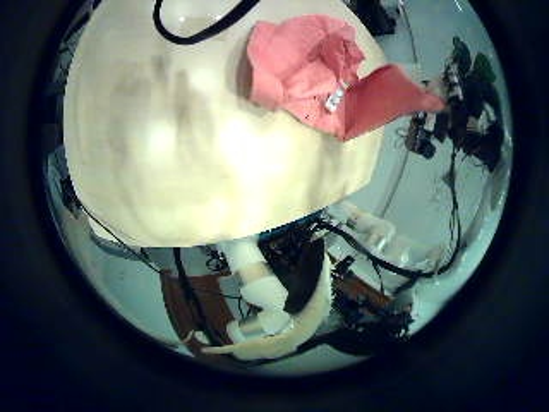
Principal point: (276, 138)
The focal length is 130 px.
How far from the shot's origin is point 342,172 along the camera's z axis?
44.8 cm

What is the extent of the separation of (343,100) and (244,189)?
0.34m

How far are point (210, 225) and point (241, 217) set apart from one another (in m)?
0.07

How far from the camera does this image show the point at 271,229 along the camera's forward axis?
0.40 meters

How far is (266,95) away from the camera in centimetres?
17.7

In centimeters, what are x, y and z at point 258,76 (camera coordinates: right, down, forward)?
(-2.4, -8.4, 16.2)

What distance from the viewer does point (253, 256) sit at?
24.4cm

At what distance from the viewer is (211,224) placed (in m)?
0.23

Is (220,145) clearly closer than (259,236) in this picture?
Yes

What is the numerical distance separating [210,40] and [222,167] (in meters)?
0.21

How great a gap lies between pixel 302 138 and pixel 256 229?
0.26 m

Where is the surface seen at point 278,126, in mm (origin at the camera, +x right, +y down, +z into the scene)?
(5, -26, 259)

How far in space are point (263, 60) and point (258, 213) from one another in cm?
32.2

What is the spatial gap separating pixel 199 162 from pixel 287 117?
0.604 feet

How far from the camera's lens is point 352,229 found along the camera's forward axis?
0.41 m

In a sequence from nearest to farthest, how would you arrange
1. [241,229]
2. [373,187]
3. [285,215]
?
1. [241,229]
2. [285,215]
3. [373,187]

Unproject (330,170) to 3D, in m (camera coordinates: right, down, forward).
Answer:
(0.175, 0.103, 0.399)

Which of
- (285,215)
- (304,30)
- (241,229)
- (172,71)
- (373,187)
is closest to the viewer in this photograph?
(172,71)

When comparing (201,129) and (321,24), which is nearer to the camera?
(201,129)

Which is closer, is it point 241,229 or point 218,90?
point 218,90

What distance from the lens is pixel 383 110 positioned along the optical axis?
242mm

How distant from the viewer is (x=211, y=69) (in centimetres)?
17.1

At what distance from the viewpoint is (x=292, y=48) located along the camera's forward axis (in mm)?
215
